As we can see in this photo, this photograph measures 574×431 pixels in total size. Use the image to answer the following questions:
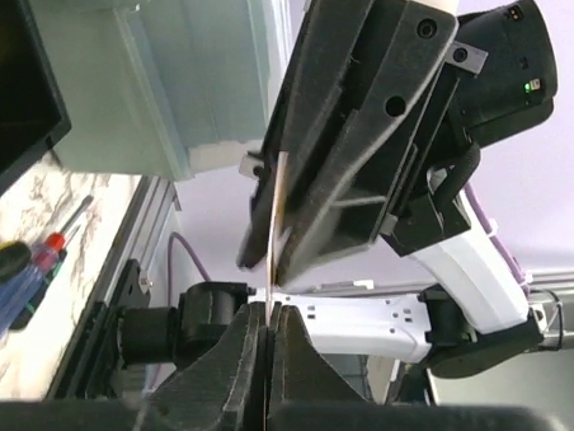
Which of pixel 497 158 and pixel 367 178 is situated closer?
pixel 367 178

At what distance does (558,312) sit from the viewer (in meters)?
0.692

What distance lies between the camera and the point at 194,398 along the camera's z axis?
0.252ft

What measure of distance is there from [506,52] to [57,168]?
0.375 m

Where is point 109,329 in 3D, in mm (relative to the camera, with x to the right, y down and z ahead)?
(-182, 117, 504)

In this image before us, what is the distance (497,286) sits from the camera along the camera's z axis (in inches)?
16.92

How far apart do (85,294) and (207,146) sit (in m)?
0.190

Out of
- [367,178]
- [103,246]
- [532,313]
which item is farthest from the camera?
[103,246]

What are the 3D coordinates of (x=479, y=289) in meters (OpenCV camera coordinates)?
(0.169, 0.065, 0.432)

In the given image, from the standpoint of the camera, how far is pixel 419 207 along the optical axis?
317 millimetres

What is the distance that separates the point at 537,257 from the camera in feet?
2.803

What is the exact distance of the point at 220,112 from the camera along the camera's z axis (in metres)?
0.423

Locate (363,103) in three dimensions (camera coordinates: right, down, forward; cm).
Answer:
(2.8, -4.1, 18.6)

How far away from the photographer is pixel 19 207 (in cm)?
38.8

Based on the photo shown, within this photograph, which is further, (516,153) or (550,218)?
(550,218)

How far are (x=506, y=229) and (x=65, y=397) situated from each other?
27.55 inches

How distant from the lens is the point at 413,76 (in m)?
0.190

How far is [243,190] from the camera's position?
80.3 centimetres

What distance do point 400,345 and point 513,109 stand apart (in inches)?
11.33

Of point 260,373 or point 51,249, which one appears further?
point 51,249

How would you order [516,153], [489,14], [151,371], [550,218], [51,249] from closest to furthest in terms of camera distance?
1. [489,14]
2. [51,249]
3. [151,371]
4. [516,153]
5. [550,218]

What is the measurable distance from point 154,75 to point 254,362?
1.076 ft
